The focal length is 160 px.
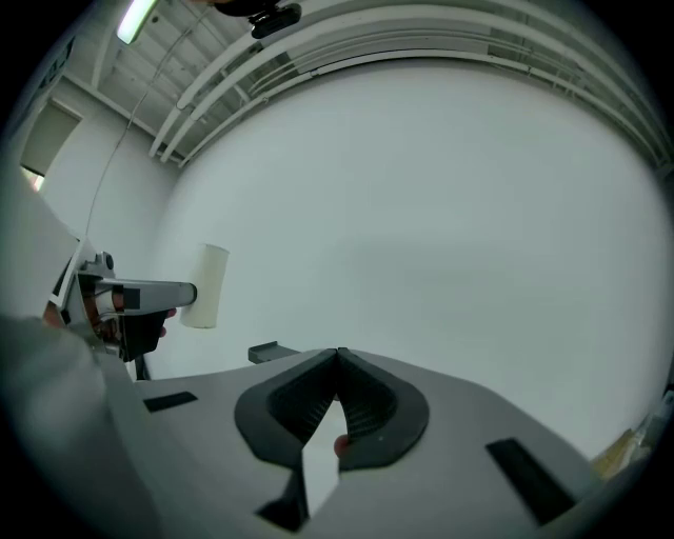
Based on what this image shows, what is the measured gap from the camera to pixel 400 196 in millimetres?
323

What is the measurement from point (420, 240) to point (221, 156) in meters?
1.334

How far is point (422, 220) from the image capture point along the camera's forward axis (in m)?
0.295

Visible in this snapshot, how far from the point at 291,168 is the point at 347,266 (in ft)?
1.337

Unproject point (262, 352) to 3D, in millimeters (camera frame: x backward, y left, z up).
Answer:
(-278, 147, -166)

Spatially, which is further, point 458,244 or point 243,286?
point 243,286

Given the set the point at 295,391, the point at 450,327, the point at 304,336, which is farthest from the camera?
the point at 304,336

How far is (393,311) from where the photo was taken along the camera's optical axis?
276 millimetres

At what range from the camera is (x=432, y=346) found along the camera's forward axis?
0.780 ft

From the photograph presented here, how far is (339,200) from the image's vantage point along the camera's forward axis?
37.2 cm

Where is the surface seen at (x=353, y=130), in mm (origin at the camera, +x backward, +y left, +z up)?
(-437, -56, 470)

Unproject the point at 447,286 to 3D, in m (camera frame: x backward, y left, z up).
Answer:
(-0.253, -0.199, -0.033)

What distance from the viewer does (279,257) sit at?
1.272 feet

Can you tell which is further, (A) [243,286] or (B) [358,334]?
(A) [243,286]

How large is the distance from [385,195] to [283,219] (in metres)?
0.272

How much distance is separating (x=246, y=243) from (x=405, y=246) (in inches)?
17.26

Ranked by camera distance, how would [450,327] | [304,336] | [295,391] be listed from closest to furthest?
[295,391], [450,327], [304,336]

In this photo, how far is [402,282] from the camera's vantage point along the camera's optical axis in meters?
0.282

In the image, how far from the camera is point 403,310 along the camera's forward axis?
0.270 metres

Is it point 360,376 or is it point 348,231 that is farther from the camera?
point 348,231

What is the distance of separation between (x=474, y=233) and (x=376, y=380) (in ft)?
1.118

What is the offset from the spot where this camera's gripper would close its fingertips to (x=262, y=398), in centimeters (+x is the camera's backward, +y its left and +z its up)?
(6.2, 1.9, 0.7)

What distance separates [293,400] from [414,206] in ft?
1.195

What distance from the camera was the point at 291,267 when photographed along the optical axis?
14.49 inches

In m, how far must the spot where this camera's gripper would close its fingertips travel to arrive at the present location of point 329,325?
0.210

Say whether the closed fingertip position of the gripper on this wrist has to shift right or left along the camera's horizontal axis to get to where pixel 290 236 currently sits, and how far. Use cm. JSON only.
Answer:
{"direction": "left", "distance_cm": 11.2}

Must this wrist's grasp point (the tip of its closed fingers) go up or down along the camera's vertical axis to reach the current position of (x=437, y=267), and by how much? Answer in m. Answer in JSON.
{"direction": "up", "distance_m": 0.054}
